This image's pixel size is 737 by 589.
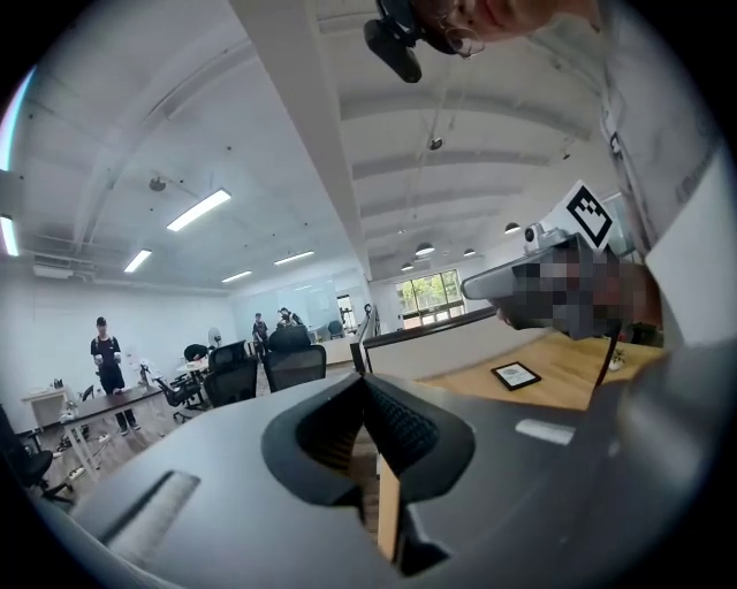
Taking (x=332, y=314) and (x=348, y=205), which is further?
(x=332, y=314)

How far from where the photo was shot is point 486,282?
0.146 metres

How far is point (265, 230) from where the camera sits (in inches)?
163.87

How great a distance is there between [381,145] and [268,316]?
5614 mm

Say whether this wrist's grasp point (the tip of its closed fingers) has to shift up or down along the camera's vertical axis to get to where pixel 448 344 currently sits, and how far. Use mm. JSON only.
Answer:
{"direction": "down", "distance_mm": 235}

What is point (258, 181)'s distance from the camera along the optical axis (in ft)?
8.294

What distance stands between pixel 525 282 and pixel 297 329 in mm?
1358

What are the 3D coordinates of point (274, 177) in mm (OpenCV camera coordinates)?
(-1668, -2108, 2605)

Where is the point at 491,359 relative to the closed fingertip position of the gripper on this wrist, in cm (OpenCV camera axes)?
(72.3, 33.7, 74.5)

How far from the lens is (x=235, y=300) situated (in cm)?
524.3

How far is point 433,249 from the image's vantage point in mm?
4477

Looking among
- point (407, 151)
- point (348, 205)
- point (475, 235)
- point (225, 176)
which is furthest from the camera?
point (475, 235)

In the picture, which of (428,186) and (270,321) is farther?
(270,321)

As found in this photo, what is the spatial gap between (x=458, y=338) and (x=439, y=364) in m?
0.180

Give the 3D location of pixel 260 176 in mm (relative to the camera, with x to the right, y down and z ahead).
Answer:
(-1863, -2066, 2449)

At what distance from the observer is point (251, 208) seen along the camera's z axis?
316.9 centimetres

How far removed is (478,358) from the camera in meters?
0.876

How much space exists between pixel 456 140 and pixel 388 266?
448.5cm

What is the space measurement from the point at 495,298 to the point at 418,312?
6468mm

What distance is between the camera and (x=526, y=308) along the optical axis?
14.5 cm

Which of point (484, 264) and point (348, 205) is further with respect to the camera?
point (484, 264)

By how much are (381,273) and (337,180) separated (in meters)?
5.292

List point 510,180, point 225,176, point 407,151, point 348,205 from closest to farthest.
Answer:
point 348,205
point 225,176
point 407,151
point 510,180

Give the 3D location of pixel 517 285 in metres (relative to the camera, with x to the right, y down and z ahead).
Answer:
(0.138, -0.007, 0.129)

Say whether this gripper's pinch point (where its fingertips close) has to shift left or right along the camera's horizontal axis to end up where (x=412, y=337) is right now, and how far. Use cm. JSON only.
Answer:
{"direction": "right", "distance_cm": 24.7}

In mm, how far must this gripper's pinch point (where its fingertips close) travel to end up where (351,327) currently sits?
5703

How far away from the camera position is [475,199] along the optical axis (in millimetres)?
4691
